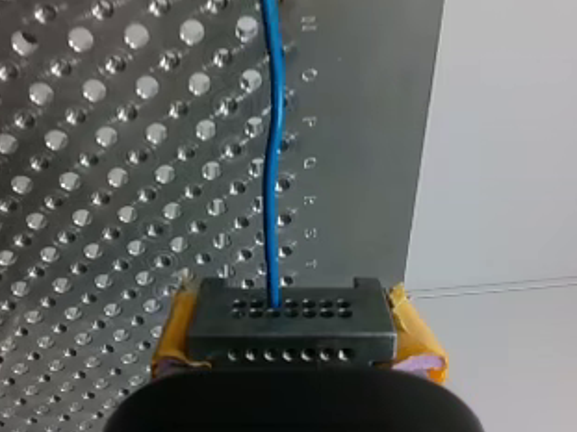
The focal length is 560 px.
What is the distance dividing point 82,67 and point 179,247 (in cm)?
9.4

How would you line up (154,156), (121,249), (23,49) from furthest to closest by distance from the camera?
1. (121,249)
2. (154,156)
3. (23,49)

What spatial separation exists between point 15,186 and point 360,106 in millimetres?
150

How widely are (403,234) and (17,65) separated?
18.1 cm

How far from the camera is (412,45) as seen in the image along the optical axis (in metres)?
0.215

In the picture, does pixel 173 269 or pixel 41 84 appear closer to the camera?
pixel 41 84

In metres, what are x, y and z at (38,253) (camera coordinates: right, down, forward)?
(-0.117, 0.017, 0.259)

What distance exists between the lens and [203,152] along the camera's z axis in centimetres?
23.5

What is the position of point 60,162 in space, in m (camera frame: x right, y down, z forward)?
(-0.095, -0.022, 0.232)

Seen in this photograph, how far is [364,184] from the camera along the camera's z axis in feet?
0.829

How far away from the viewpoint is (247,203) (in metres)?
0.253

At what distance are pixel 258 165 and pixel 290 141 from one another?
0.018m

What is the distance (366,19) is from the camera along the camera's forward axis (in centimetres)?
20.8

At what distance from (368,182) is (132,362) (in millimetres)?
169

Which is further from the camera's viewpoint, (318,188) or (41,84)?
(318,188)

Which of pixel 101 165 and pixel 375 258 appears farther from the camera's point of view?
pixel 375 258

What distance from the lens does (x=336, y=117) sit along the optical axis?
23.1 cm

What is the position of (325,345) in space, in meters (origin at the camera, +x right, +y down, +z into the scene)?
(0.007, 0.024, 0.105)

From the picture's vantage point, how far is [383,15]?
208mm

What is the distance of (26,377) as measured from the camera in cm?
31.2

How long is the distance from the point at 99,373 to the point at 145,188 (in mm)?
133

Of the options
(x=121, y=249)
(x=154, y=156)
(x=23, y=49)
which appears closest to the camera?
(x=23, y=49)

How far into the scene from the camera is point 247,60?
0.213 metres
